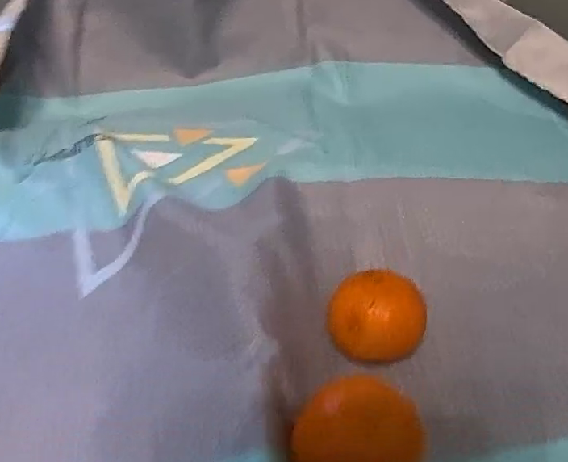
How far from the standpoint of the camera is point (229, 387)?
0.573ft

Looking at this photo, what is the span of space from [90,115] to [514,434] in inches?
17.26

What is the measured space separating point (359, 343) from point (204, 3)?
37.7 centimetres

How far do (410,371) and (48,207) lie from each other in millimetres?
253

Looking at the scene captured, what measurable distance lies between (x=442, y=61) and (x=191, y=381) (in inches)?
16.22

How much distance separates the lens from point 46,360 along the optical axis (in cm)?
21.4

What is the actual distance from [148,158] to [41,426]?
219 millimetres

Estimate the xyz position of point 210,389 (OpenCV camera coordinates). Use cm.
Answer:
(-2.9, 5.8, 17.9)

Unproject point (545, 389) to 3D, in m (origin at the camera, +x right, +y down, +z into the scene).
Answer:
(0.116, 0.068, 0.191)

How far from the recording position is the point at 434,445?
0.174 metres

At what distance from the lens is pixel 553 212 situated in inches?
10.65

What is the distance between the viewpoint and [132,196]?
0.987 ft

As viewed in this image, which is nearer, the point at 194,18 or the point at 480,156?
the point at 480,156

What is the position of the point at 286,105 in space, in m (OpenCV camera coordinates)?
(-0.001, -0.112, 0.434)

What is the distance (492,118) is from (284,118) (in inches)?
7.47

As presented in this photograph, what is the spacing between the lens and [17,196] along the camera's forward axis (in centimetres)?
32.3

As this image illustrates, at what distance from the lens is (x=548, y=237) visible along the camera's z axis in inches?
10.29

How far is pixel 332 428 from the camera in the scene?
14.5 cm

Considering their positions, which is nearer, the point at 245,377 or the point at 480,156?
the point at 245,377

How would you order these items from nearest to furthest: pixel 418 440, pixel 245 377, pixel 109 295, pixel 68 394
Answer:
pixel 418 440, pixel 245 377, pixel 68 394, pixel 109 295

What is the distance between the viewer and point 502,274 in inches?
9.61

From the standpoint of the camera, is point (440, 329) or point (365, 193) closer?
point (440, 329)

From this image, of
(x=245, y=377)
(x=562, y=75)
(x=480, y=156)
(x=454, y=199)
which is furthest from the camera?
(x=562, y=75)
